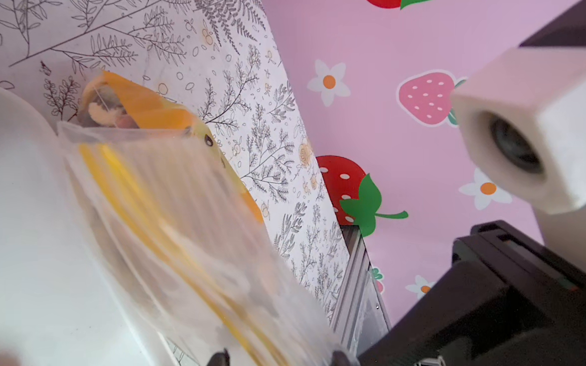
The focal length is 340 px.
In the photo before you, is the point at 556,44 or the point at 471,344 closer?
the point at 556,44

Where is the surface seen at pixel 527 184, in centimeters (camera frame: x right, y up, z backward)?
(5.6, 0.0, -8.3)

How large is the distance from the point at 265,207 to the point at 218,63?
135 millimetres

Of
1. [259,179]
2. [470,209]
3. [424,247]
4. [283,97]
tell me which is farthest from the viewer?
[424,247]

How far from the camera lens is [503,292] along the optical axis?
0.385ft

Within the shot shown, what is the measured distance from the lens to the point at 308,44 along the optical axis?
45.0cm

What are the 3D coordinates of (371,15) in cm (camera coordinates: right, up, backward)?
(9.4, 19.1, -40.7)

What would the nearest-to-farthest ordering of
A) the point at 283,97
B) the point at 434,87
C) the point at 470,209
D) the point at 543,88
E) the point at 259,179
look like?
the point at 543,88
the point at 259,179
the point at 283,97
the point at 434,87
the point at 470,209

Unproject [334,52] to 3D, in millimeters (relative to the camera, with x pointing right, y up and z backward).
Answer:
(54, 163, -444)

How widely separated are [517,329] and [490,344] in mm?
10

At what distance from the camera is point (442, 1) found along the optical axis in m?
0.375

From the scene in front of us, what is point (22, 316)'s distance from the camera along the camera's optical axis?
151 mm

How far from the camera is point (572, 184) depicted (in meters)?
0.070

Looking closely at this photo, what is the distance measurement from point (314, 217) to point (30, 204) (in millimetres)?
314

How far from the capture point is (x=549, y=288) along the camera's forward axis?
11.2cm

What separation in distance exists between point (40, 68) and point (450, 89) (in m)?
0.413

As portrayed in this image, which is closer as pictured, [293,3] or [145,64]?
[145,64]

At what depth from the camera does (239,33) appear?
331 mm

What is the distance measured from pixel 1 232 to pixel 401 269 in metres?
0.569

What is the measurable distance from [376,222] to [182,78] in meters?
0.408

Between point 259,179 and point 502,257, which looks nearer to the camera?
point 502,257

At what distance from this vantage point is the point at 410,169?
1.627 feet

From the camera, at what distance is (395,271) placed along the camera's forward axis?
60.9 centimetres
